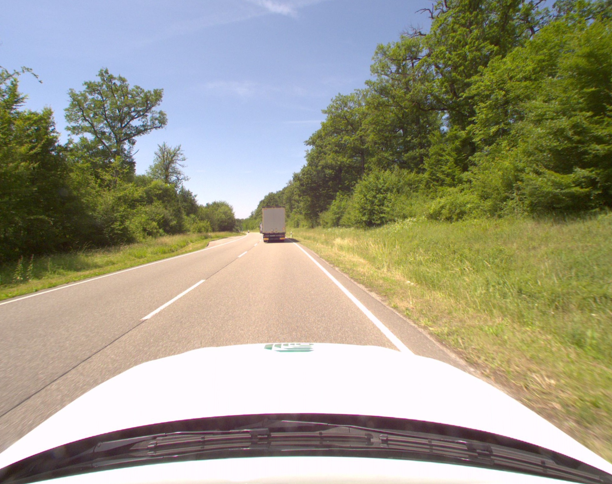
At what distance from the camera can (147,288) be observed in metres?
7.89

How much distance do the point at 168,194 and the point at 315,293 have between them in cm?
7554

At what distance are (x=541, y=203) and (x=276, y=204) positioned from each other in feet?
77.8

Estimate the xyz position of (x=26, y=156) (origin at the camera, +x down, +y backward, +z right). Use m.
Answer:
(-3.90, -13.21, -13.05)

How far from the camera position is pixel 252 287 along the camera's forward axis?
8098mm

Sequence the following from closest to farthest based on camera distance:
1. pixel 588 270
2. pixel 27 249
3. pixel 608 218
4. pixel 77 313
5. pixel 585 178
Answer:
pixel 77 313, pixel 588 270, pixel 608 218, pixel 585 178, pixel 27 249

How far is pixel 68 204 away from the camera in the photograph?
1829cm

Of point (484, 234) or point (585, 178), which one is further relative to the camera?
point (484, 234)

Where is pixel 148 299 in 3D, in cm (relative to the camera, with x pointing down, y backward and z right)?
(127, -669, -355)

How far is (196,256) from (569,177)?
54.3ft

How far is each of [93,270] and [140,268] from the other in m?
2.23

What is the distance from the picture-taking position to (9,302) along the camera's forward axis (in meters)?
6.57

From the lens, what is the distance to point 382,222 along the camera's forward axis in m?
27.1

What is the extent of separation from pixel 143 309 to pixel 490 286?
7540 millimetres

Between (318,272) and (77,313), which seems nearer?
(77,313)

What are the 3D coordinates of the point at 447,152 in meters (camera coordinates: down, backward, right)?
(-7.33, -25.92, 11.64)

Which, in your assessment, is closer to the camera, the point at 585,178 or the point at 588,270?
the point at 588,270

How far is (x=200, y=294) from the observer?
283 inches

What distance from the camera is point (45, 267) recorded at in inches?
482

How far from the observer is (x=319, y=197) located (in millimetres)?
70757

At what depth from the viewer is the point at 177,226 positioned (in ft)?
155

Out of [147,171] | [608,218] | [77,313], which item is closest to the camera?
[77,313]

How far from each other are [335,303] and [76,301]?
225 inches
